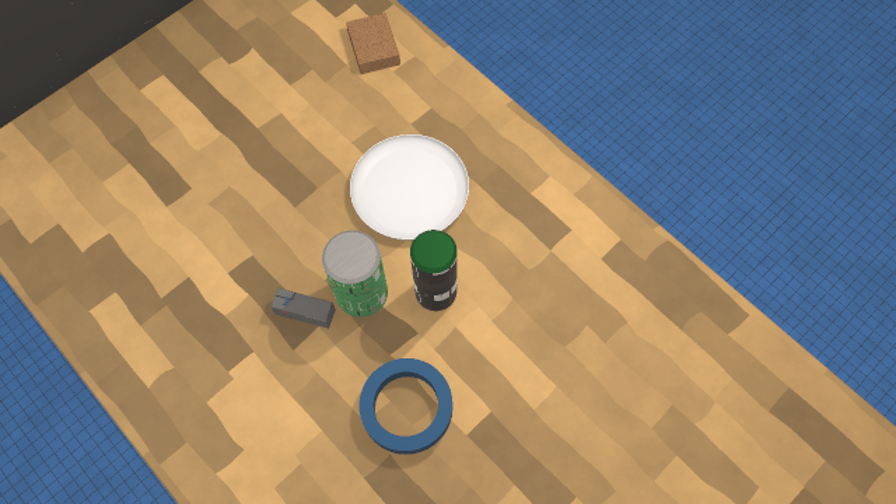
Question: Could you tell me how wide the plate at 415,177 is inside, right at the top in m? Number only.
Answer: 0.16

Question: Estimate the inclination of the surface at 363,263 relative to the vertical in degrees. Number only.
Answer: 89

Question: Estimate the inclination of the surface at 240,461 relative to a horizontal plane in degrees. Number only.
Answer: 0

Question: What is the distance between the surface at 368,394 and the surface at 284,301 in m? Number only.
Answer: 0.16

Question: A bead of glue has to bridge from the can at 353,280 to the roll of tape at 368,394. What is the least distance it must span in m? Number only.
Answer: 0.07

